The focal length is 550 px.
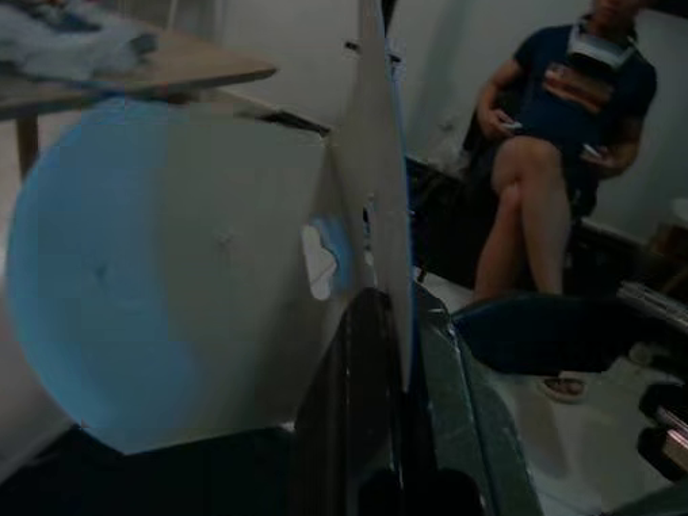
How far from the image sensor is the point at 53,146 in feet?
0.344

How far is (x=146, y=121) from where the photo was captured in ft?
0.373

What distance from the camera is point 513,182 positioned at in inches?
49.87

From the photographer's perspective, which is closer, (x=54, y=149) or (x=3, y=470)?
(x=54, y=149)

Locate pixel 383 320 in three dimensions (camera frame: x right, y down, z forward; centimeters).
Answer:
(0.6, 0.9, 8.4)

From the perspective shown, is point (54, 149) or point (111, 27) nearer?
point (54, 149)

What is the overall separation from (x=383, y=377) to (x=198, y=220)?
0.059 meters

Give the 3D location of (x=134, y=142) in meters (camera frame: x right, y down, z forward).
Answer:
(-0.043, -0.023, 0.111)

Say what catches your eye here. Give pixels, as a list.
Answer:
- person [560,137]

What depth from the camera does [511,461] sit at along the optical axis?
2.65 inches

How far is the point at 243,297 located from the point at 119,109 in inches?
1.84

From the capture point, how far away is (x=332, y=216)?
132 mm

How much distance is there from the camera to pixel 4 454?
91.9 centimetres

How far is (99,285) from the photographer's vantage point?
0.334ft

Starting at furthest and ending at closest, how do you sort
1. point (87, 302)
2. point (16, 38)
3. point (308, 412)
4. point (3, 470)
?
point (3, 470) → point (16, 38) → point (87, 302) → point (308, 412)

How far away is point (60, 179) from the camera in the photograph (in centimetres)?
10.4
